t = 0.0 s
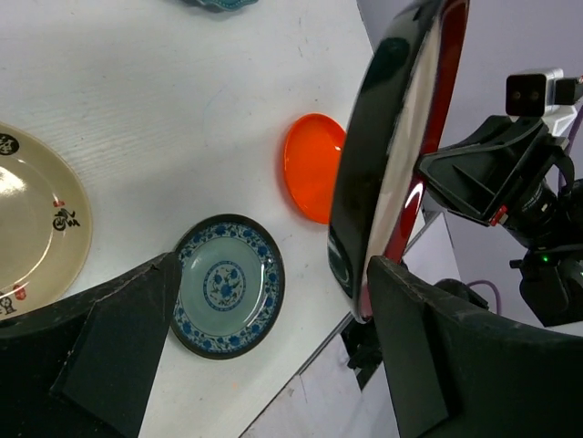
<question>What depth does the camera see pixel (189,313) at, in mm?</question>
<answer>357 mm</answer>
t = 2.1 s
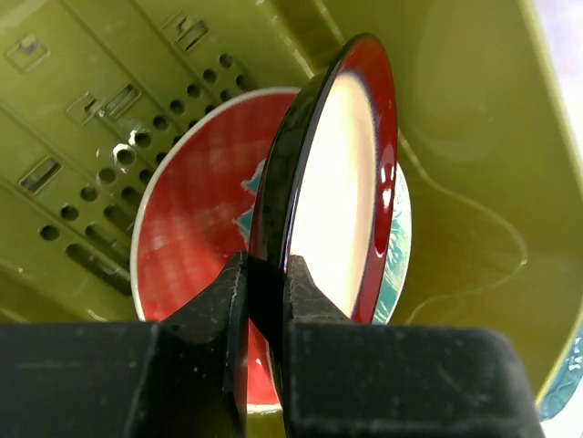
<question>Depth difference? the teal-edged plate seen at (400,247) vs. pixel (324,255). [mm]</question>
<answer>68 mm</answer>
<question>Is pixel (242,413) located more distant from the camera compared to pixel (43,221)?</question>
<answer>nope</answer>
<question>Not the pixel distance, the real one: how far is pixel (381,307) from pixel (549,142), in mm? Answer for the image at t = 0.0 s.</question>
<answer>277 mm</answer>
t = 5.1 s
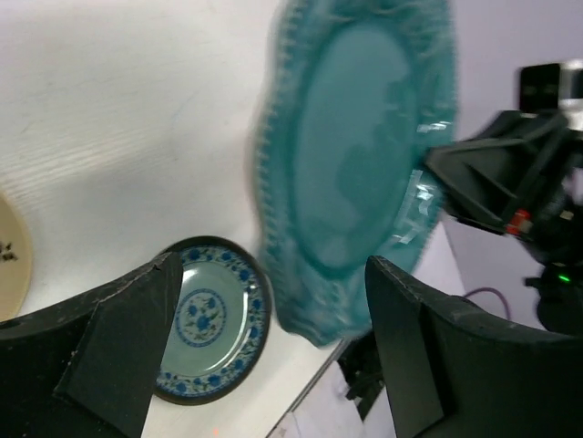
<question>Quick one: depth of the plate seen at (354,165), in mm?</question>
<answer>177 mm</answer>
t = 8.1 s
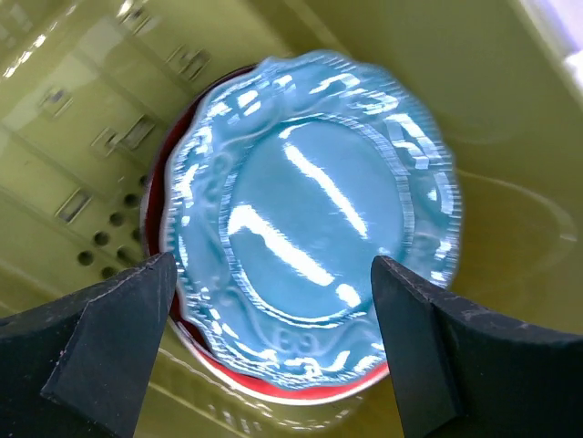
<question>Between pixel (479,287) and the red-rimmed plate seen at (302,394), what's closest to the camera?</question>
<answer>the red-rimmed plate seen at (302,394)</answer>
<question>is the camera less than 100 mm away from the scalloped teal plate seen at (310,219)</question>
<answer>nope</answer>
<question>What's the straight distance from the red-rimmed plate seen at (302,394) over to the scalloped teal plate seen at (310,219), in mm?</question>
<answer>113 mm</answer>
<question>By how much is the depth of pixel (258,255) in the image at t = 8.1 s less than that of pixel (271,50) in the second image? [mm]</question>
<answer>49 mm</answer>
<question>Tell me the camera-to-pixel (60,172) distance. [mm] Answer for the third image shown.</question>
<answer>275 mm</answer>
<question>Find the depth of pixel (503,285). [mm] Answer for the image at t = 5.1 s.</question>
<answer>697 mm</answer>
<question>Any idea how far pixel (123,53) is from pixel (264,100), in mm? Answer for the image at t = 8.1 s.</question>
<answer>110 mm</answer>
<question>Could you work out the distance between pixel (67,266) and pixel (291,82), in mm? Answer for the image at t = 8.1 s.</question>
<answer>180 mm</answer>
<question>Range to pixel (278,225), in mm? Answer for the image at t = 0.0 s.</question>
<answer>450 mm</answer>
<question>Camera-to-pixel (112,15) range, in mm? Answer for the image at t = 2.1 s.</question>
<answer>206 mm</answer>
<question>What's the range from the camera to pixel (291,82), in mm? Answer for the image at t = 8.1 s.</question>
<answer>205 mm</answer>
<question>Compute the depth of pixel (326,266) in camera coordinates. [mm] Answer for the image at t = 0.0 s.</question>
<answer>505 mm</answer>
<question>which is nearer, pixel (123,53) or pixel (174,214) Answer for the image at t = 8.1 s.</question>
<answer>pixel (174,214)</answer>
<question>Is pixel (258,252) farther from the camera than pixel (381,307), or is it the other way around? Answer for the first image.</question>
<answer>pixel (258,252)</answer>
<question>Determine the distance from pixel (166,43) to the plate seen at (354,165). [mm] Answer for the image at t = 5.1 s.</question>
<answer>271 mm</answer>
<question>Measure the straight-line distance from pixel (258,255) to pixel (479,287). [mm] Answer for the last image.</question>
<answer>192 mm</answer>
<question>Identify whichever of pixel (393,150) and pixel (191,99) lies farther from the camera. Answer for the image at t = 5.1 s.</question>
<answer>pixel (191,99)</answer>
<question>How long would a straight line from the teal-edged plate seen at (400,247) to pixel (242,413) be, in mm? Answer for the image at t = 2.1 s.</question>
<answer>211 mm</answer>
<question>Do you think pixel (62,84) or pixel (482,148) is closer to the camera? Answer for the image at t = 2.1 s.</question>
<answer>pixel (62,84)</answer>
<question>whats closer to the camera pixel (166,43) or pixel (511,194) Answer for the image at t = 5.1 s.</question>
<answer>pixel (511,194)</answer>
